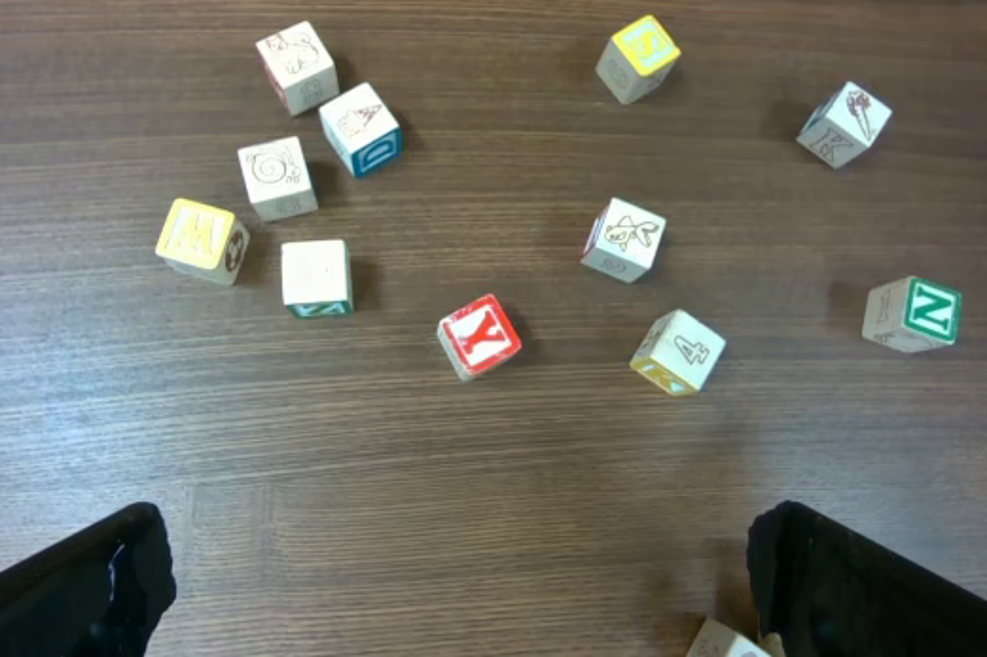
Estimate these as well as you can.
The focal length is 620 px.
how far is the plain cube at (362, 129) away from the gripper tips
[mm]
Around 255 mm
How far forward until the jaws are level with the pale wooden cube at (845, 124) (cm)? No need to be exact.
Around 28 cm
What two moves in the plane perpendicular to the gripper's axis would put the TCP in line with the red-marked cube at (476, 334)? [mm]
3 mm right, 63 mm down
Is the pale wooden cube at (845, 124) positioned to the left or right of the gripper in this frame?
Right
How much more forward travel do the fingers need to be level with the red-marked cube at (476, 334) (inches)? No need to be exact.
Around 7 in
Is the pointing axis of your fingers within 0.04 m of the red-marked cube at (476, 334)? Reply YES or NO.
NO
